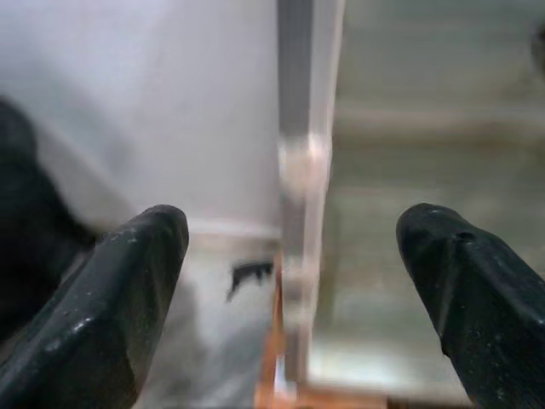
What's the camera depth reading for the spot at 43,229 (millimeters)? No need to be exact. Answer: 793
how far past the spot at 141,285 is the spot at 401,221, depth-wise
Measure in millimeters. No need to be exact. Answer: 34
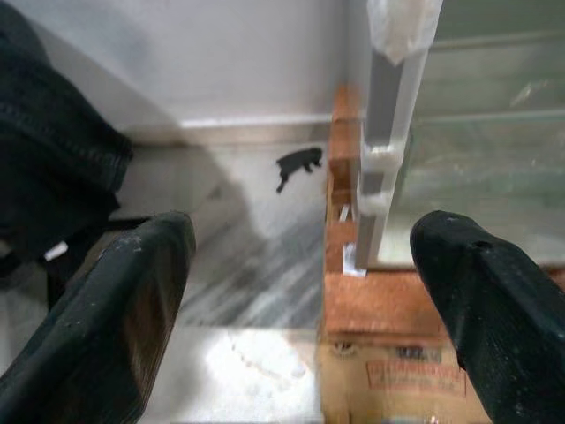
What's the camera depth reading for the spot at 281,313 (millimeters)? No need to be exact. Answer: 777
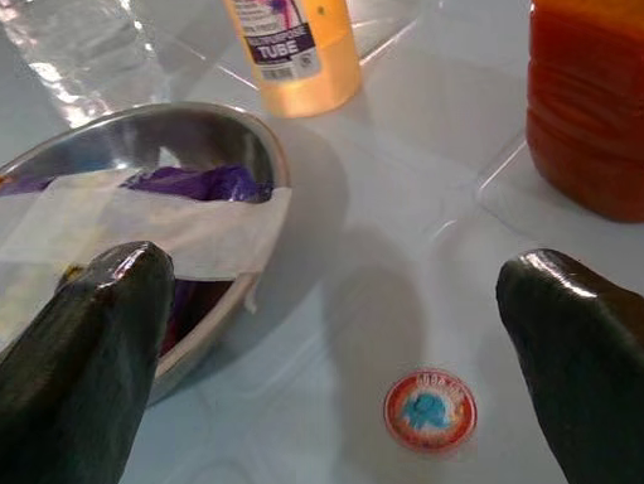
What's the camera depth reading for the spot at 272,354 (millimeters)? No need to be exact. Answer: 174
